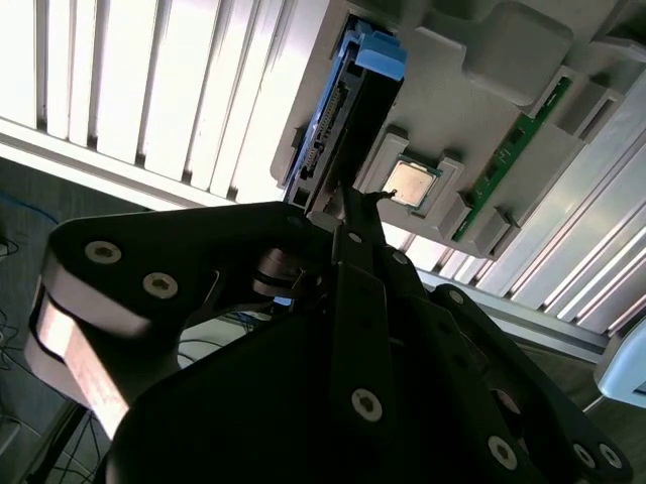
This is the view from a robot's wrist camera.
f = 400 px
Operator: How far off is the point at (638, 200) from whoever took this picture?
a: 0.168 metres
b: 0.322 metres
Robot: b
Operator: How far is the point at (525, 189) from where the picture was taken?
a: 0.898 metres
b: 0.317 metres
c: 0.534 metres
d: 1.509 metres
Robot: b
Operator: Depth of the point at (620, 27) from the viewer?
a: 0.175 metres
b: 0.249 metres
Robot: b
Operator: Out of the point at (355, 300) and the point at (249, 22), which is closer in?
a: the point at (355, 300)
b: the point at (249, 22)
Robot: a
